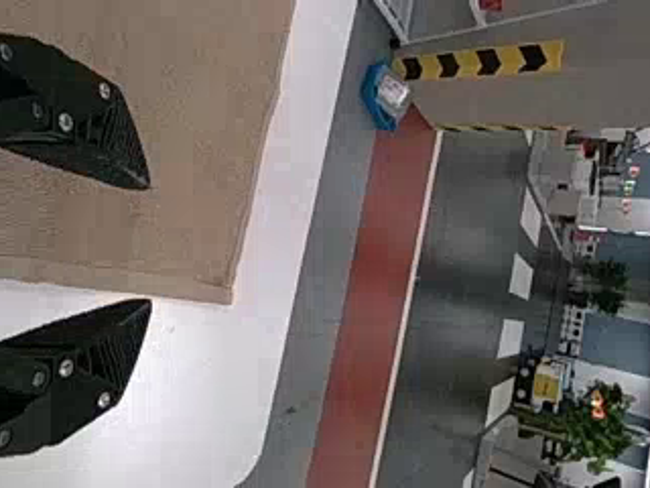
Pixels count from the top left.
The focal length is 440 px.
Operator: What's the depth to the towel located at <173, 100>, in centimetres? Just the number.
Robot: 32.6
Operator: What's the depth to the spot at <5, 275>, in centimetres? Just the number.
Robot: 24.4
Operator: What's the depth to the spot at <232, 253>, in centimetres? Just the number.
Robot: 39.8
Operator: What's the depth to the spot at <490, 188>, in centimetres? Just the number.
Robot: 457.2
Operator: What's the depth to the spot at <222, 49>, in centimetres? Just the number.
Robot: 35.8
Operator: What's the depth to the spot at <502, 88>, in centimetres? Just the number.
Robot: 227.1
